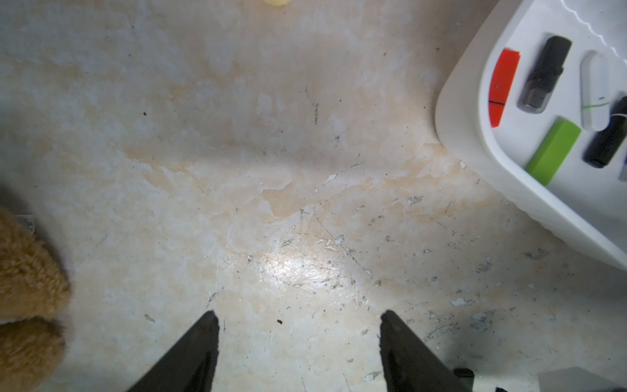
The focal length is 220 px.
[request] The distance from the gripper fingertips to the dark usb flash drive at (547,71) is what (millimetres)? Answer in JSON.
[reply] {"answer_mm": 258}
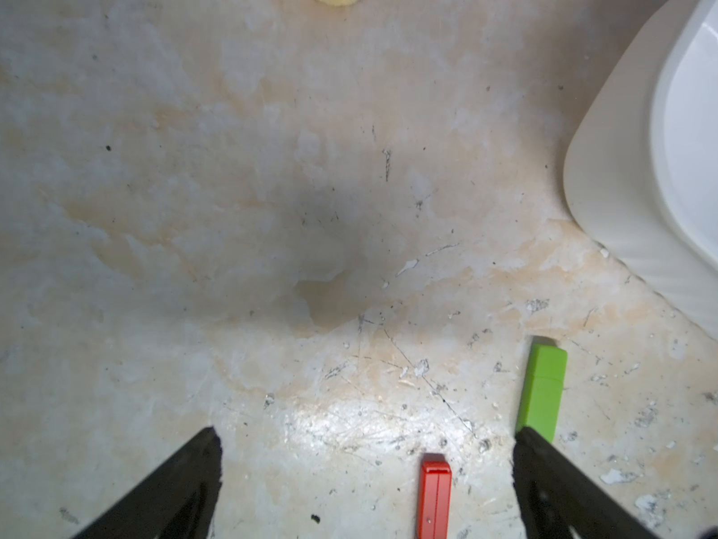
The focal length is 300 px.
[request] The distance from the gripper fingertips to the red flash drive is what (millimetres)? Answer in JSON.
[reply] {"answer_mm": 100}
